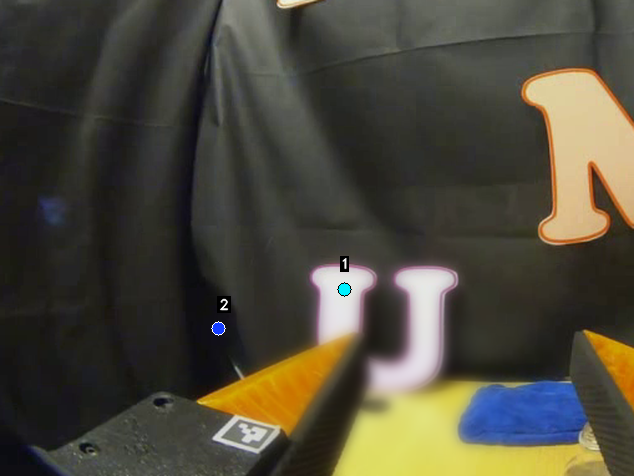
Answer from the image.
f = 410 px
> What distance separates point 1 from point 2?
~41.1 centimeters
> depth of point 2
~98.3 centimeters
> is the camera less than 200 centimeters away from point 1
yes
